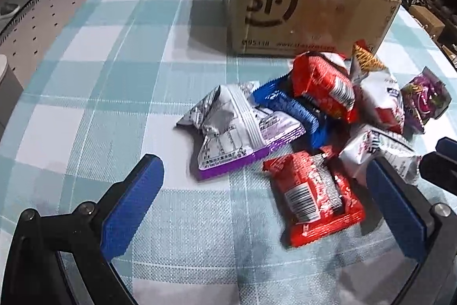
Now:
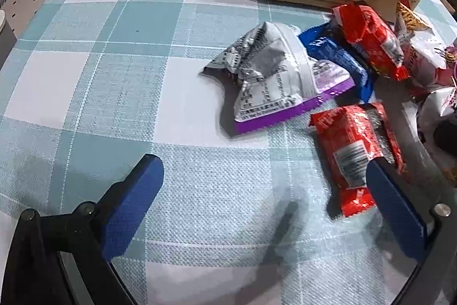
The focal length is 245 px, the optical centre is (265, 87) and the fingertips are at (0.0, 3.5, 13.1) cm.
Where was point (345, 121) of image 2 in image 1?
[292, 166]
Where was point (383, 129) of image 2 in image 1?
[329, 171]
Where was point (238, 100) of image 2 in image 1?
[200, 152]
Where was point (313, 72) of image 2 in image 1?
[260, 127]
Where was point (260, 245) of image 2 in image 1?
[222, 268]
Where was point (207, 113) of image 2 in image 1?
[179, 161]
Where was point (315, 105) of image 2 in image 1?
[267, 153]
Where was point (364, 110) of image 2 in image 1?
[311, 155]
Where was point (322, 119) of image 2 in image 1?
[273, 165]
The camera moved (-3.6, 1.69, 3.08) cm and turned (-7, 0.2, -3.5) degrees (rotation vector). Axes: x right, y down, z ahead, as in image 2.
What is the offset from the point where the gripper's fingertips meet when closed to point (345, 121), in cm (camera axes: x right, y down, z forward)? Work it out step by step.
Same point in image 1: (292, 166)
Lens distortion: small
Without the rotation = (292, 166) rotated by (7, -0.2, 3.5) degrees = (286, 135)
Parallax in x = 286 - 345 = -59 px
Pixels from centre = 286 - 265 = 21 px
Depth = (focal length × move right - pixels from centre × move ahead) / parallax = (245 × (-3.6) - 21 × 3.08) / (-59) = (-882 - 64.68) / (-59) = -946.68 / (-59) = 16.0 cm
Right of the camera ≈ 5.5 cm
Down from the camera ≈ 2.4 cm
Offset = (right, down, depth) - fingertips = (5.5, 2.4, 16.0) - (0.0, 3.5, 13.1) = (5.5, -1.1, 2.9) cm
Between the fingers? no
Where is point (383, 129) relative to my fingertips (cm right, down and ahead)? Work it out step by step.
Same point in image 1: (329, 171)
Lens distortion: too large to triangulate
Depth by eye ≈ 15.6 cm
Right of the camera ≈ 8.3 cm
Down from the camera ≈ 3.0 cm
Offset = (right, down, depth) - fingertips = (8.3, 3.0, 15.6) - (0.0, 3.5, 13.1) = (8.3, -0.5, 2.5) cm
Between the fingers? no
